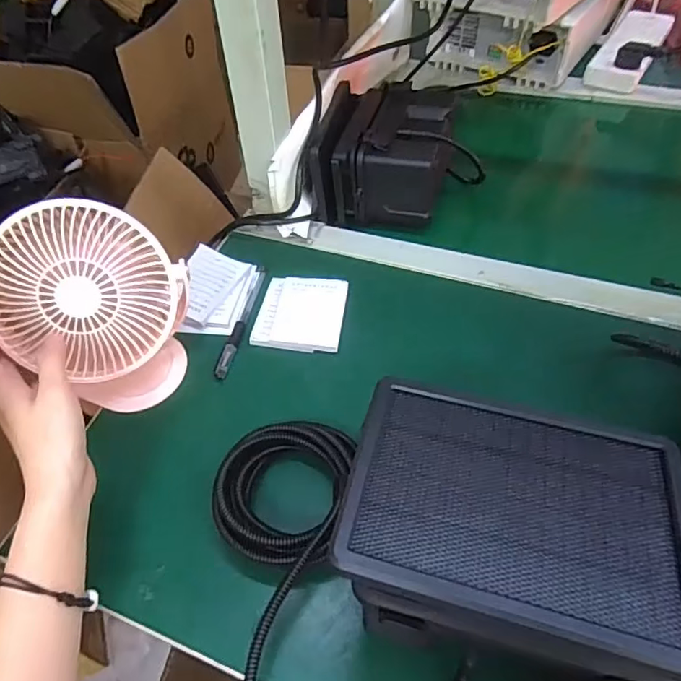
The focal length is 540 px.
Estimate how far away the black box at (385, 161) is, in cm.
64.5
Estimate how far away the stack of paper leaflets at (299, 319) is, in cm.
54.6
